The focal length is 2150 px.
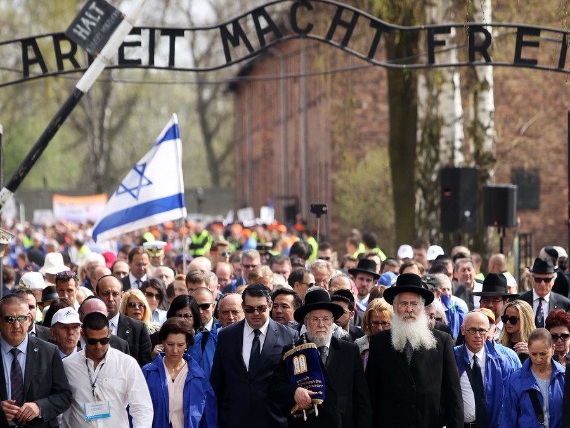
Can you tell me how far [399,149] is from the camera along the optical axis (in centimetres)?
3966

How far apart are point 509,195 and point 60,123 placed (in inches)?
445

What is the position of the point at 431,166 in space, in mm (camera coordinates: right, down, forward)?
(2564, -827, 37622)

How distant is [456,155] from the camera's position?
1480 inches

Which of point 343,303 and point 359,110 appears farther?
point 359,110

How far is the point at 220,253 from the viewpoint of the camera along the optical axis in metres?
32.1

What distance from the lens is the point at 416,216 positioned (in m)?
38.5

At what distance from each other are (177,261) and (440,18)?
254 inches

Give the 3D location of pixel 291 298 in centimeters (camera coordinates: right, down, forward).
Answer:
(5, 68, 1733)

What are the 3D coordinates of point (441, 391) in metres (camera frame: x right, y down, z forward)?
(1.10, 1.24, 15.06)

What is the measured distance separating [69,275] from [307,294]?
532cm

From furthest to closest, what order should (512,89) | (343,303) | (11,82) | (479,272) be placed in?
(512,89), (479,272), (11,82), (343,303)

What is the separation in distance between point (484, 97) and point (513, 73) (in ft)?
82.2

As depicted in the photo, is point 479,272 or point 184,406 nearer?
point 184,406

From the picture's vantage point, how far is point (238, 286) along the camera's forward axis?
24.9m

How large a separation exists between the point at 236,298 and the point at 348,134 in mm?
42219

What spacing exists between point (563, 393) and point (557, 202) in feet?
163

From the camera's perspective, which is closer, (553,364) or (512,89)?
(553,364)

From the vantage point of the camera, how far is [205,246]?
43.9 metres

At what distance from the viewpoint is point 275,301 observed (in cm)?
1730

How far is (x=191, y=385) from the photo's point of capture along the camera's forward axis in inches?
621

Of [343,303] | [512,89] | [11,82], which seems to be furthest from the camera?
[512,89]

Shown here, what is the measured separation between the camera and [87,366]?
1506cm
